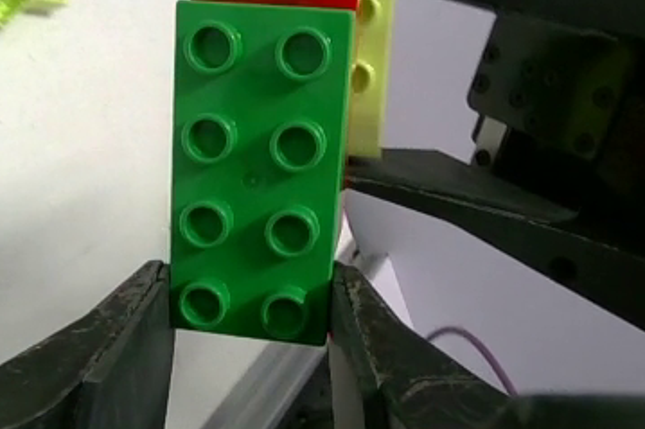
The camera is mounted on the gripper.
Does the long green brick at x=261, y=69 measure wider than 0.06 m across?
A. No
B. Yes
A
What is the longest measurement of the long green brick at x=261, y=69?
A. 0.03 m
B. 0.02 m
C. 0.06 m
C
